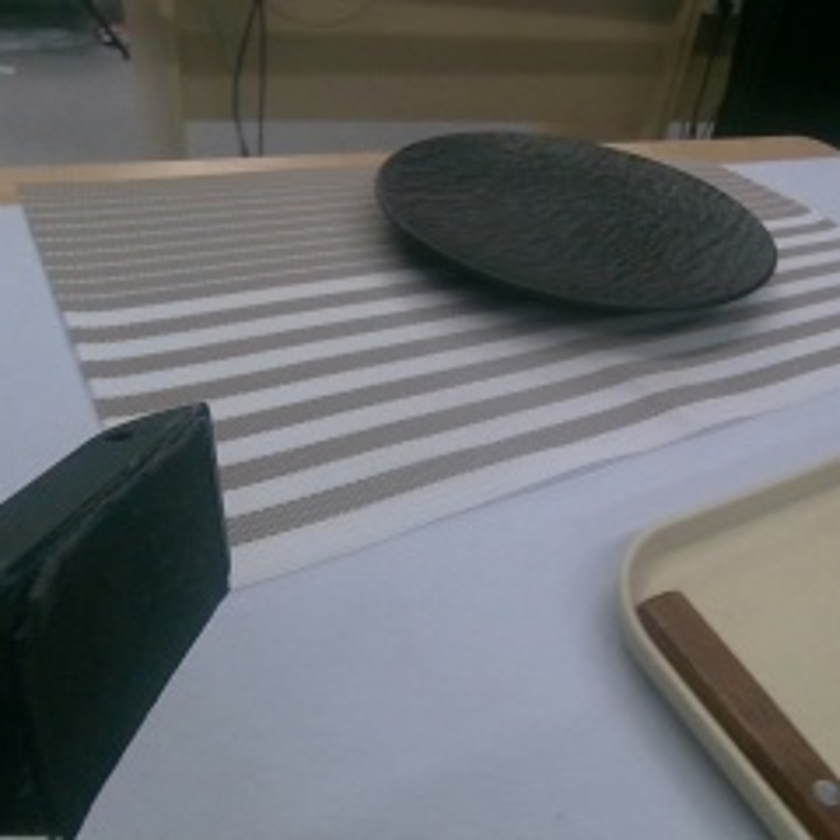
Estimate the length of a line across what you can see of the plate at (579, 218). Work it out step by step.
Actual size ≈ 20.3 cm
Opposite edges: (383, 167), (767, 276)
Size in the image = √((767 − 383)² + (276 − 167)²) = 399 px
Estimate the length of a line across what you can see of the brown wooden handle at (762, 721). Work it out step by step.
Actual size ≈ 1.4 cm
Opposite edges: (736, 744), (779, 708)
Size in the image = √((779 − 736)² + (744 − 708)²) = 56 px
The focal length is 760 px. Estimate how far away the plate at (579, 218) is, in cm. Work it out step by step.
Distance from the camera = focal length × actual size / size in the image = 760 × 20.3 / 399 = 38.7 cm
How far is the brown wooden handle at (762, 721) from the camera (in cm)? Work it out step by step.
Distance from the camera = focal length × actual size / size in the image = 760 × 1.4 / 56 = 19.0 cm
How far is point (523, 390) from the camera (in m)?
0.296
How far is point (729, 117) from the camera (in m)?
1.599
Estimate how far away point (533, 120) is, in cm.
184.9
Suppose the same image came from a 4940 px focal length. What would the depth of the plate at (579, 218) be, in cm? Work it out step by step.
Distance from the camera = focal length × actual size / size in the image = 4940 × 20.3 / 399 = 251.3 cm
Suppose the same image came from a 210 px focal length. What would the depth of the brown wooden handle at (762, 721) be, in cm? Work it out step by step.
Distance from the camera = focal length × actual size / size in the image = 210 × 1.4 / 56 = 5.2 cm
